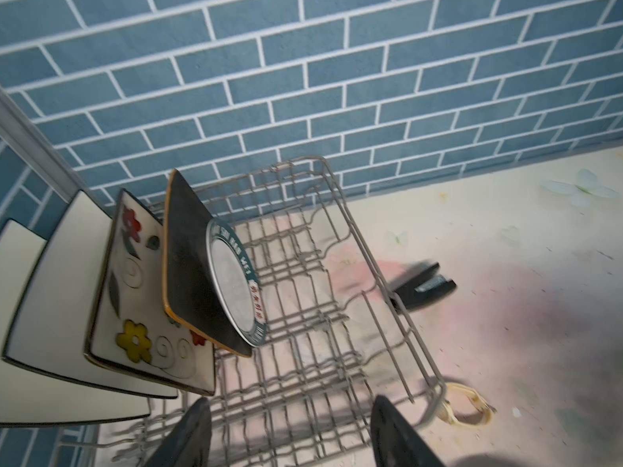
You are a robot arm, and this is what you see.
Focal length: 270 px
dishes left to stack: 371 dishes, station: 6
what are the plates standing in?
a metal wire rack
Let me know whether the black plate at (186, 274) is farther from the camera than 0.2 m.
yes
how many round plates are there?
just one
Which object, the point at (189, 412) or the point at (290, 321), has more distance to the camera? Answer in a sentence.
The point at (290, 321) lies farther out.
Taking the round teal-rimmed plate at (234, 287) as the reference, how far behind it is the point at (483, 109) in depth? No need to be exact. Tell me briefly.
Roughly 0.18 m.
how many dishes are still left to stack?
371 dishes
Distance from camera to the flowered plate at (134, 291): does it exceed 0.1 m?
yes
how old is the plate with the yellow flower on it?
can't tell its age from the photo.
